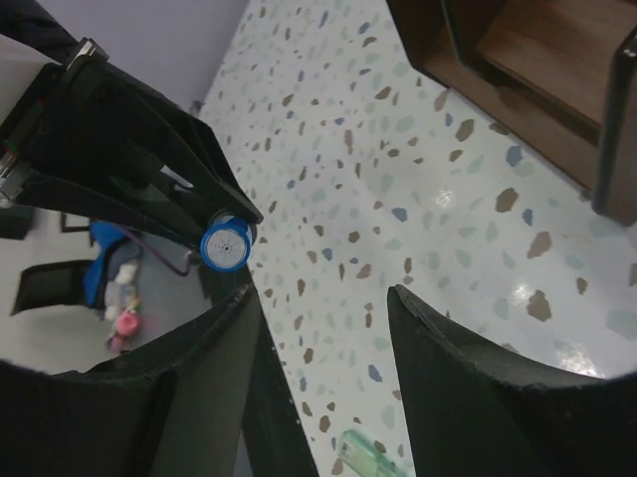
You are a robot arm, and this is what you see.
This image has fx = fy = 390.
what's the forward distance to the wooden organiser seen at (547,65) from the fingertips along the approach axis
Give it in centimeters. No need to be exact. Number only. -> 10
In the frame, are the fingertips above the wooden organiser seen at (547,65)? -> no
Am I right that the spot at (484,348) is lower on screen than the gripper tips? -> yes
